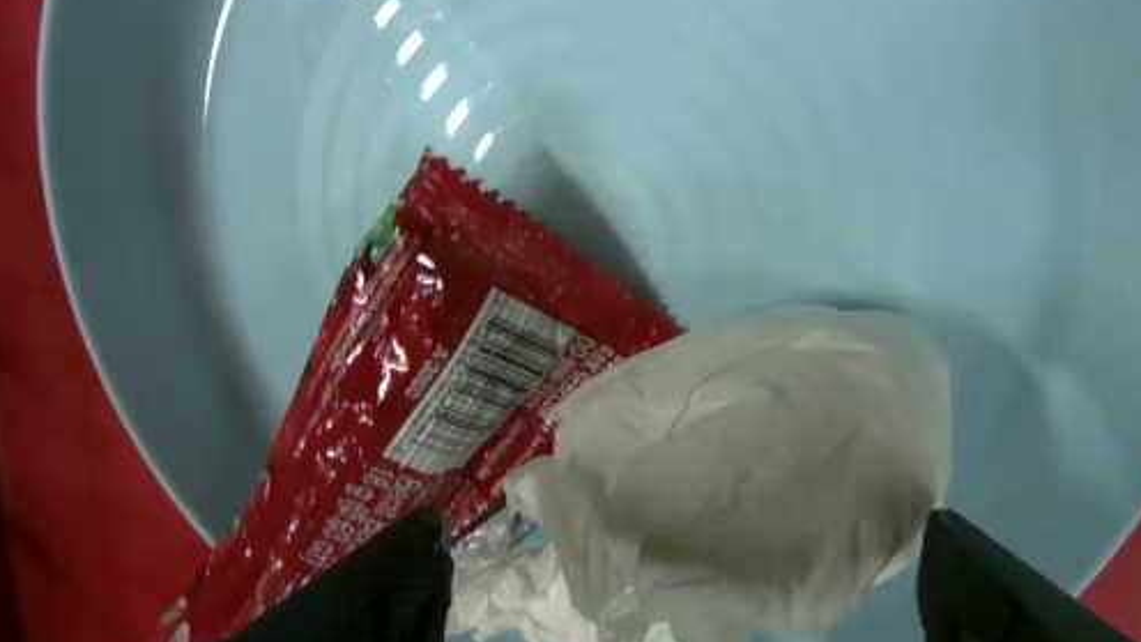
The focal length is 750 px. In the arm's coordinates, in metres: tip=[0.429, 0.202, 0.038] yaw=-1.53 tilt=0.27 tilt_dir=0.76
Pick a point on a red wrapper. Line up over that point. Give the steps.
Red wrapper: pixel (477, 318)
Spot straight below the gripper: (690, 517)
Gap right in the picture ≈ -0.036 m
Gap up in the picture ≈ 0.021 m
Picture right, in the arm's axes = (cos(yaw), sin(yaw)) = (cos(-1.53), sin(-1.53)) = (0.041, -0.999)
Picture up, in the arm's axes = (-sin(yaw), cos(yaw)) = (0.999, 0.041)
Move = gap right × picture right + gap up × picture up = -0.036 × (0.041, -0.999) + 0.021 × (0.999, 0.041) = (0.020, 0.037) m
Target = tip + move = (0.429, 0.202) + (0.020, 0.037) = (0.449, 0.239) m
Length of the move = √(0.020² + 0.037²) = 0.042 m
Lined up before the move (within 0.02 m)? 0.042 ≥ 0.02, so no
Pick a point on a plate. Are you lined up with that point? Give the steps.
Plate: pixel (840, 79)
Spot straight below the gripper: (690, 517)
Gap right in the picture ≈ 0.017 m
Gap up in the picture ≈ 0.058 m
Picture right, in the arm's axes = (cos(yaw), sin(yaw)) = (cos(-1.53), sin(-1.53)) = (0.041, -0.999)
Picture up, in the arm's axes = (-sin(yaw), cos(yaw)) = (0.999, 0.041)
Move = gap right × picture right + gap up × picture up = 0.017 × (0.041, -0.999) + 0.058 × (0.999, 0.041) = (0.059, -0.015) m
Target = tip + move = (0.429, 0.202) + (0.059, -0.015) = (0.488, 0.187) m
Length of the move = √(0.059² + (-0.015)²) = 0.061 m
Lined up (within 0.02 m)? 0.061 ≥ 0.02, so no
